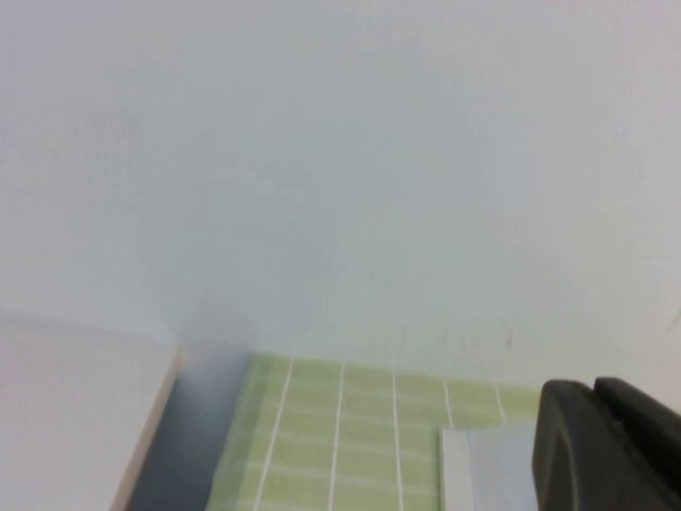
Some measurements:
Compare the point at (518,215) with the point at (23,476): which one is closer to the camera?
point at (23,476)
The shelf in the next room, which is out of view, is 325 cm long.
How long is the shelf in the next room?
The shelf in the next room is 325 cm long.
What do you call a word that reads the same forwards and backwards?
A palindrome
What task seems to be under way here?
It isn't clear, as the gripper isn't visibly holding or handling anything.
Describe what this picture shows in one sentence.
A blurry close view shows a plain pale wall-like surface above a green area crossed by pale lines, with pale flat shapes at the lower left and lower right and a dark gripper part in the bottom right corner.
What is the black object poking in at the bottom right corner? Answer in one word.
Gripper
Camera-to-point at pixel (485,468) range (m)? Just the number.
0.483
distance from the point at pixel (485,468) to the point at (518,215) (m)? Just the number.
0.211
